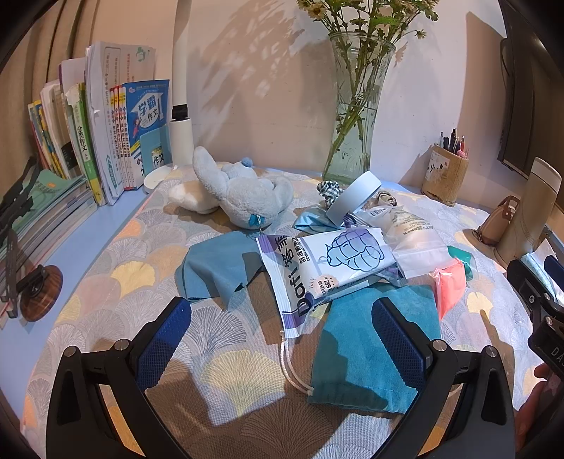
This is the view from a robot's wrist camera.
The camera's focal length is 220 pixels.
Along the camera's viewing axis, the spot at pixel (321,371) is 12 cm out.
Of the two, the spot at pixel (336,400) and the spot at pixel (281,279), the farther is the spot at pixel (281,279).
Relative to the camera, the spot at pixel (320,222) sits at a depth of 26 cm.
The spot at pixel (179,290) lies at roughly 18 cm from the camera.
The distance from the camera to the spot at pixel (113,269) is 18 cm.
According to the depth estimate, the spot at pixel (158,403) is 10 cm from the camera.
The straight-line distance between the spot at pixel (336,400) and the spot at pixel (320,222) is 20 cm.
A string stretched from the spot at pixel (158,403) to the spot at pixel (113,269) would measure 15 cm.
